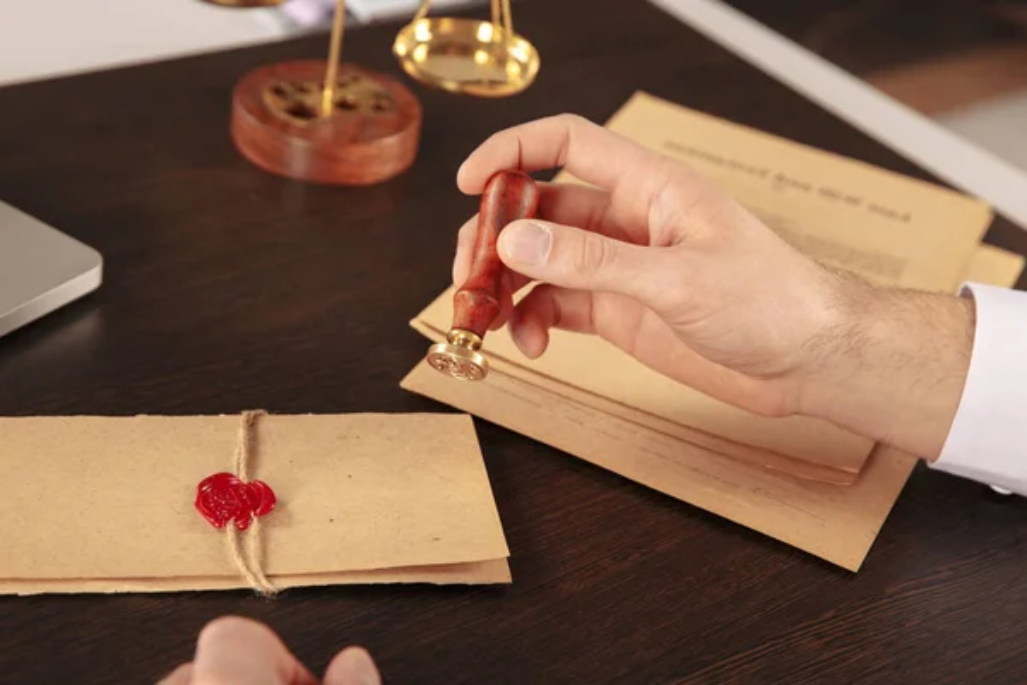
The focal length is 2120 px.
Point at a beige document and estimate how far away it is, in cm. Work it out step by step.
Position in the image: (812, 221)
Edge pixels: (550, 391), (935, 185)
Apparent size = √((935 - 550)² + (391 - 185)²) = 437 px
True size ≈ 21.8 cm
Depth = focal length · true size / apparent size = 2120 · 21.8 / 437 = 105.8 cm
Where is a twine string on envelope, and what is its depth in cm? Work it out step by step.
Position in the image: (252, 535)
Edge pixels: (243, 411), (257, 591)
Apparent size = √((257 - 243)² + (591 - 411)²) = 181 px
True size ≈ 6.8 cm
Depth = focal length · true size / apparent size = 2120 · 6.8 / 181 = 79.6 cm
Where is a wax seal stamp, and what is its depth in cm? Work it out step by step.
Position in the image: (483, 278)
Edge pixels: (452, 377), (516, 172)
Apparent size = √((516 - 452)² + (377 - 172)²) = 215 px
True size ≈ 8.6 cm
Depth = focal length · true size / apparent size = 2120 · 8.6 / 215 = 84.8 cm
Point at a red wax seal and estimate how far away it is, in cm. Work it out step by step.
Position in the image: (233, 500)
Edge pixels: (197, 497), (274, 502)
Apparent size = √((274 - 197)² + (502 - 497)²) = 77 px
True size ≈ 3.0 cm
Depth = focal length · true size / apparent size = 2120 · 3.0 / 77 = 82.6 cm
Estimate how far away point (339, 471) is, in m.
0.840
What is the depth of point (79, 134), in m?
1.041
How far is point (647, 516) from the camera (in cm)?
87.0
